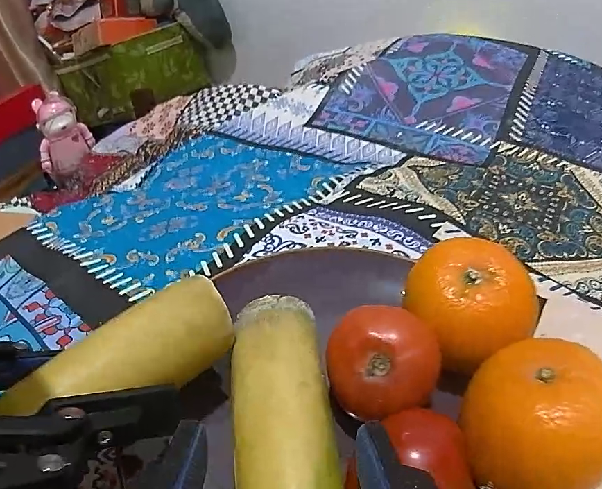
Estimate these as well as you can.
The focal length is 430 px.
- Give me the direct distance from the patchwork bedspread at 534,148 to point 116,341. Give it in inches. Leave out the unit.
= 16
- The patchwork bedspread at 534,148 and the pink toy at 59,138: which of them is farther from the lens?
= pink toy
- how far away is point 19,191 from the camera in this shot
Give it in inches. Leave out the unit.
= 34
